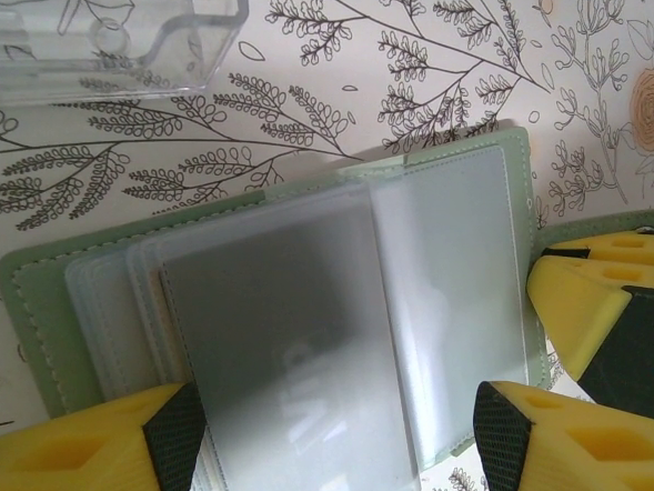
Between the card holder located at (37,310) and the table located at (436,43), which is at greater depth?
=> table
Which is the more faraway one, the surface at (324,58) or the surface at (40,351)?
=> surface at (324,58)
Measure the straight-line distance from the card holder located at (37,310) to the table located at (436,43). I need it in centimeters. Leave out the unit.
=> 13.0
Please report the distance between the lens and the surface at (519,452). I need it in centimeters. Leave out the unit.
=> 7.3
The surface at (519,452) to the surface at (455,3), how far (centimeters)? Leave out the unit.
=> 13.0
